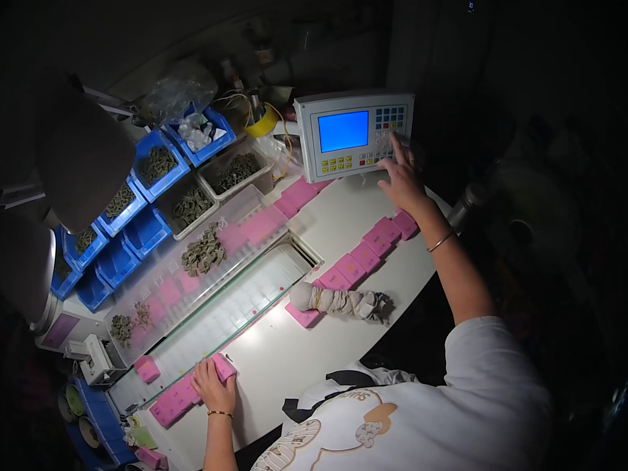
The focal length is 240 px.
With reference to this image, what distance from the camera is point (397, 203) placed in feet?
1.434

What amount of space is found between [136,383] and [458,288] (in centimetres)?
88.3

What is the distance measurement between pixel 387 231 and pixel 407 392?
0.492 m

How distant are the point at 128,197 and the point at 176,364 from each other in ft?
1.542

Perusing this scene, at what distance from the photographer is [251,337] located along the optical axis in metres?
1.002

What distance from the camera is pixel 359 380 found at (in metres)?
0.376

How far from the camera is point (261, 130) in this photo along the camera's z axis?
0.607 meters

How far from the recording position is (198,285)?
2.005 feet

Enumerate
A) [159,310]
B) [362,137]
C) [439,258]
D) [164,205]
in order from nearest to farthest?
1. [439,258]
2. [362,137]
3. [159,310]
4. [164,205]

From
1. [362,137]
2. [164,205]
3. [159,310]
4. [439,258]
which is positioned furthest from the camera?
[164,205]

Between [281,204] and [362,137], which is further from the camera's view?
[281,204]

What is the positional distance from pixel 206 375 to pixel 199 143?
21.94 inches

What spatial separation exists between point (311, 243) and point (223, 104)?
51.2 cm

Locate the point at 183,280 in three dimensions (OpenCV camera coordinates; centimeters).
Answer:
(-37.3, 13.1, 61.1)

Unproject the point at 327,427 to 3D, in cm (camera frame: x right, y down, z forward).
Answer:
(2.2, 22.2, 21.3)

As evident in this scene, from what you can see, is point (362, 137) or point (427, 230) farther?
point (362, 137)

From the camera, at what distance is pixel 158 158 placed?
49.8 cm

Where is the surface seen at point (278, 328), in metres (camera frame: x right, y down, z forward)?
(-0.157, 0.429, 1.045)

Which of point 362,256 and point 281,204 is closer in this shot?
point 362,256

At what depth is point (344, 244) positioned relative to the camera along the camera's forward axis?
68.3 centimetres

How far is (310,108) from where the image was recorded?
397 millimetres

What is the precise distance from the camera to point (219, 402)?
1.359 ft

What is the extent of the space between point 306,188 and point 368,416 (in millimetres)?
652
